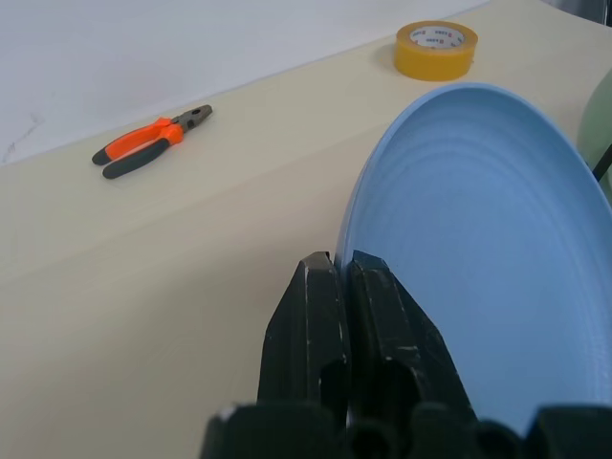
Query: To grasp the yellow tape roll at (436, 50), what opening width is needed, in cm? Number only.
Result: 9.7
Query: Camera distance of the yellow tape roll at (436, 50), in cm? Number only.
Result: 46.2
